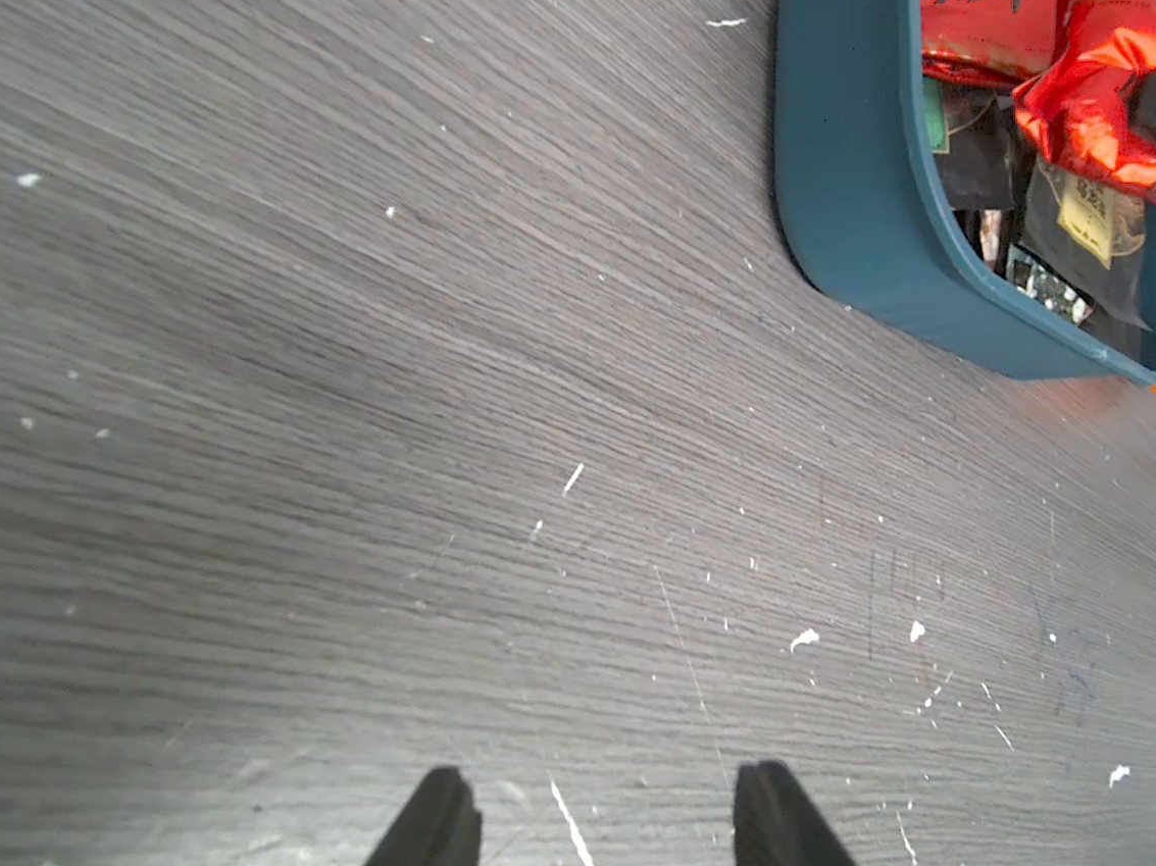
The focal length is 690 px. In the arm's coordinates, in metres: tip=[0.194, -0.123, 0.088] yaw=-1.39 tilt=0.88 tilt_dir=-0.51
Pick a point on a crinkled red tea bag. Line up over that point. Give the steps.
Crinkled red tea bag: at (1102, 86)
Where the gripper would land: (386, 713)
Gap right in the picture ≈ 0.180 m
Gap up in the picture ≈ 0.164 m
Picture right, in the arm's axes = (cos(yaw), sin(yaw)) = (cos(-1.39), sin(-1.39)) = (0.180, -0.984)
Picture up, in the arm's axes = (-sin(yaw), cos(yaw)) = (0.984, 0.180)
Move = gap right * picture right + gap up * picture up = 0.180 * (0.180, -0.984) + 0.164 * (0.984, 0.180) = (0.194, -0.148) m
New position = tip + move = (0.194, -0.123) + (0.194, -0.148) = (0.388, -0.271) m
Distance to move = sqrt(0.194^2 + (-0.148)^2) = 0.244 m
Already lined up (within 0.02 m)? 0.244 >= 0.02, so no
